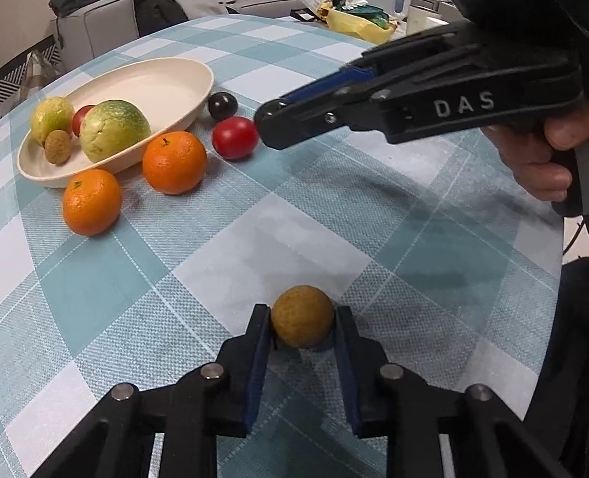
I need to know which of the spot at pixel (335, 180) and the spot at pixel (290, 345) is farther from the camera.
The spot at pixel (335, 180).

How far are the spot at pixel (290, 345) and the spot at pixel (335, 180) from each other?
Approximately 4.5 inches.

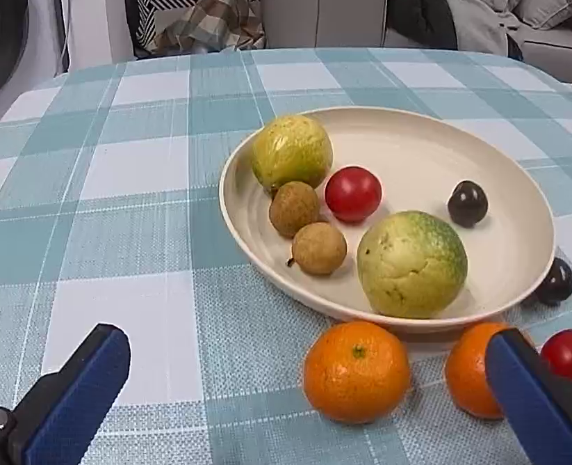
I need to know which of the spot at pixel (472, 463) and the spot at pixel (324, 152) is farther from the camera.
The spot at pixel (324, 152).

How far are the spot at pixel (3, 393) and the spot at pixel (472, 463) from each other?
Approximately 8.1 inches.

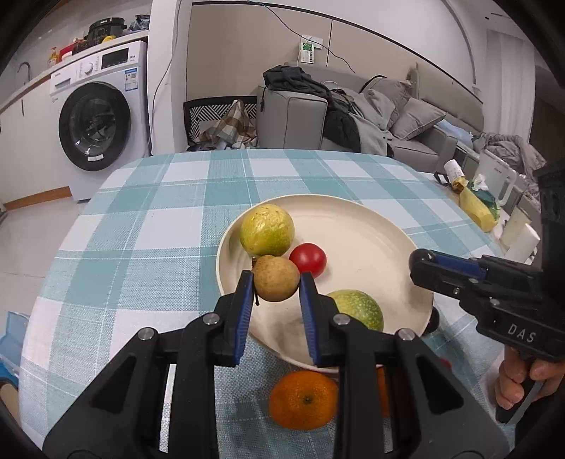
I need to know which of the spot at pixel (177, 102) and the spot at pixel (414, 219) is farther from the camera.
The spot at pixel (177, 102).

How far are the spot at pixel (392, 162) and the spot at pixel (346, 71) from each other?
Approximately 52.0 inches.

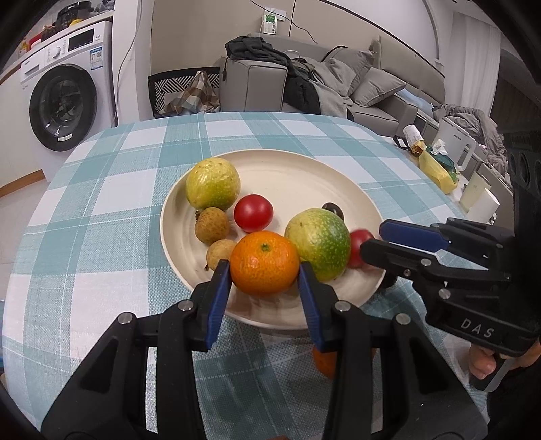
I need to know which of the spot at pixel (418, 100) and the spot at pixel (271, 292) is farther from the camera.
The spot at pixel (418, 100).

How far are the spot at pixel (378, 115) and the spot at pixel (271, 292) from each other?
Approximately 57.0 inches.

